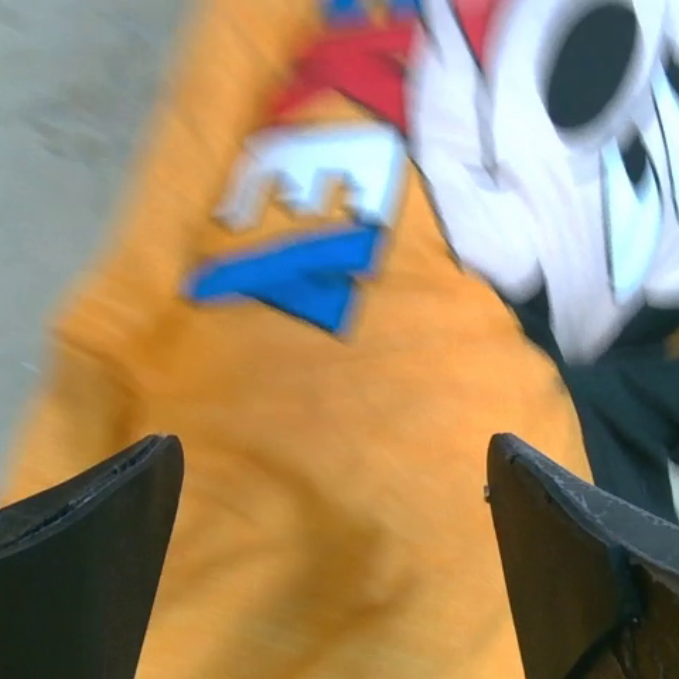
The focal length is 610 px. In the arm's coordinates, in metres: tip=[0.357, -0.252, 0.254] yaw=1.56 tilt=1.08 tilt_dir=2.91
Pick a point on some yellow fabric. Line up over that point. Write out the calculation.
Yellow fabric: pixel (331, 573)
Going straight down, the gripper lands at: (261, 455)
Gap right in the picture ≈ 0.017 m
Gap up in the picture ≈ -0.037 m
Picture right, in the arm's axes = (cos(yaw), sin(yaw)) = (cos(1.56), sin(1.56)) = (0.011, 1.000)
Picture up, in the arm's axes = (-sin(yaw), cos(yaw)) = (-1.000, 0.011)
Move = gap right · picture right + gap up · picture up = 0.017 · (0.011, 1.000) + (-0.037) · (-1.000, 0.011) = (0.037, 0.017) m
Target = tip + move = (0.357, -0.252) + (0.037, 0.017) = (0.394, -0.235) m
Distance to move = √(0.037² + 0.017²) = 0.041 m
Lined up already (within 0.02 m)? 0.041 ≥ 0.02, so no
